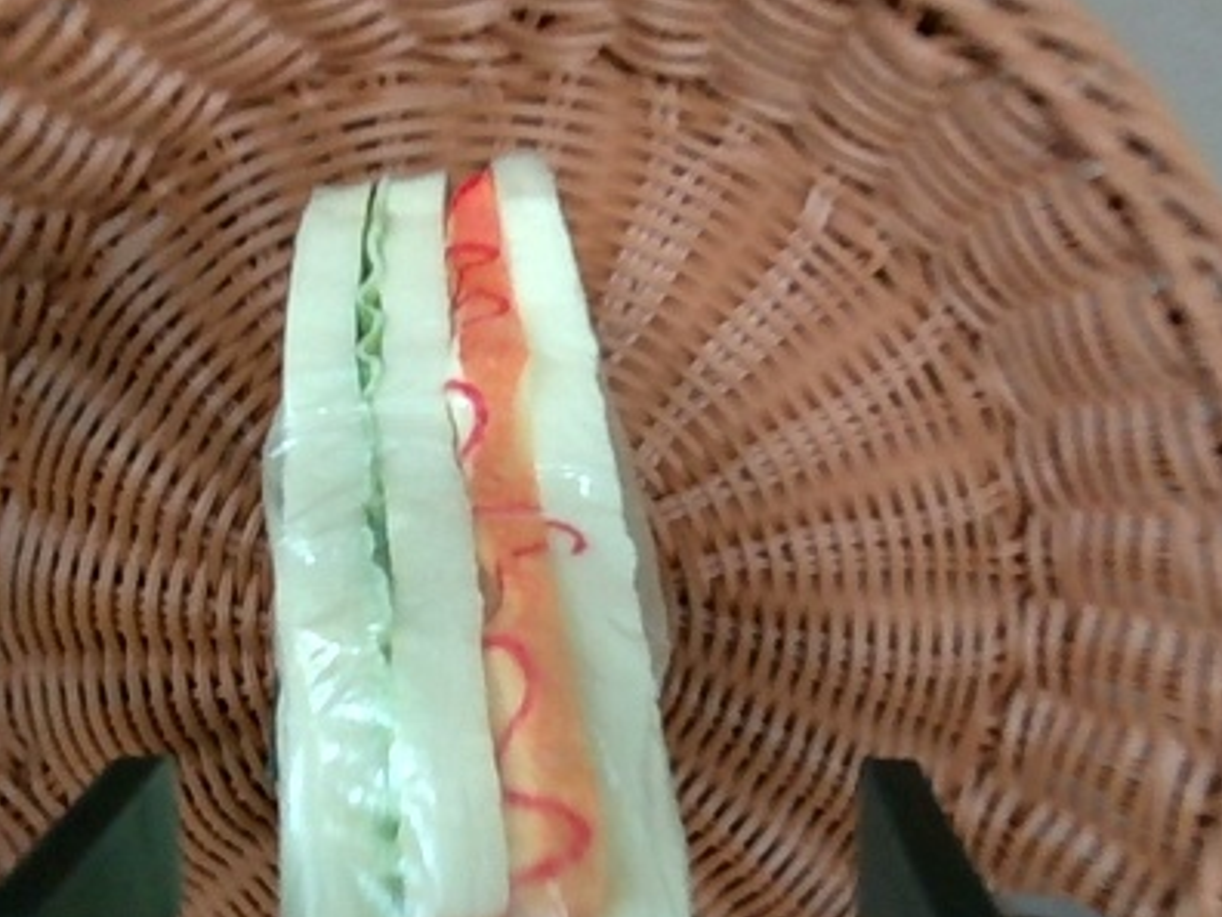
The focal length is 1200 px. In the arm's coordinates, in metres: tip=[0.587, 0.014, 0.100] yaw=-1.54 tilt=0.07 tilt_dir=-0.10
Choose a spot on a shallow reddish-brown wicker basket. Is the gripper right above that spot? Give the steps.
Shallow reddish-brown wicker basket: pixel (976, 260)
Spot straight below the gripper: (527, 782)
Offset right in the picture ≈ 0.084 m
Offset up in the picture ≈ 0.071 m
Picture right, in the arm's axes = (cos(yaw), sin(yaw)) = (cos(-1.54), sin(-1.54)) = (0.031, -1.000)
Picture up, in the arm's axes = (-sin(yaw), cos(yaw)) = (1.000, 0.031)
Move = offset right × picture right + offset up × picture up = 0.084 × (0.031, -1.000) + 0.071 × (1.000, 0.031) = (0.074, -0.082) m
Target = tip + move = (0.587, 0.014) + (0.074, -0.082) = (0.661, -0.068) m
Length of the move = √(0.074² + (-0.082)²) = 0.110 m
Lined up (within 0.02 m)? 0.110 ≥ 0.02, so no
